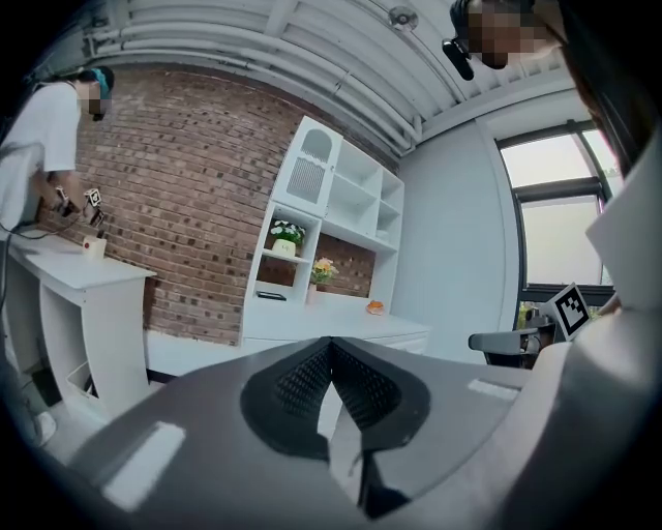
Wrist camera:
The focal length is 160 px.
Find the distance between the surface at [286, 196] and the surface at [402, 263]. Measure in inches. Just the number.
50.2

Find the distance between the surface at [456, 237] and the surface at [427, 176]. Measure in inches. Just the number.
31.6

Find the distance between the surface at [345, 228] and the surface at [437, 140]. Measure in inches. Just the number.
69.2

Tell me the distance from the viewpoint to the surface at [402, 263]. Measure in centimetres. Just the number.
150.4

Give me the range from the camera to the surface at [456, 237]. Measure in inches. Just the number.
43.5

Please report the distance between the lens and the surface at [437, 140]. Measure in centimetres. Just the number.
135.7

